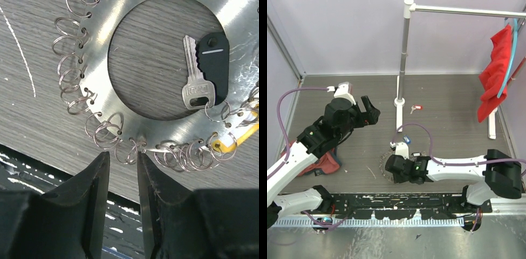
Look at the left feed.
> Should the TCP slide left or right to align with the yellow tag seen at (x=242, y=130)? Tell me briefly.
The yellow tag seen at (x=242, y=130)? right.
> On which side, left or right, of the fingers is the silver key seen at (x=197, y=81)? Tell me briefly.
Confirmed: right.
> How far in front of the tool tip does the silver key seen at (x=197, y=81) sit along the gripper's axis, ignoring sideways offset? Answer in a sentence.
That'd be 0.045 metres.
